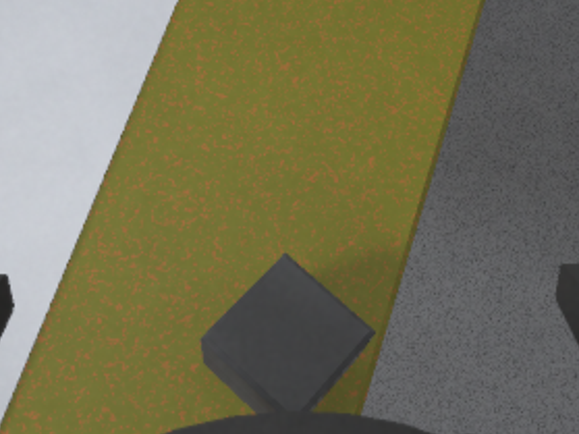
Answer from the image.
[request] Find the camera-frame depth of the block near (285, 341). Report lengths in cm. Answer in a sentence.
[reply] The block near (285, 341) sits about 16.7 centimetres away.
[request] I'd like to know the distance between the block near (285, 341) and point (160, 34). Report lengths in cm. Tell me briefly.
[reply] approx 11.8 centimetres
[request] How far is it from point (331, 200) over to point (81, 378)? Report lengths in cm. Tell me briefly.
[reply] Looks like 8.6 centimetres.
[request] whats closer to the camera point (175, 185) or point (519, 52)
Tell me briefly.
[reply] Point (175, 185), by the look of it.
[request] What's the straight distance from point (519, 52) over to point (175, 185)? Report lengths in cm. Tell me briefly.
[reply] Estimated: 112.0 centimetres.
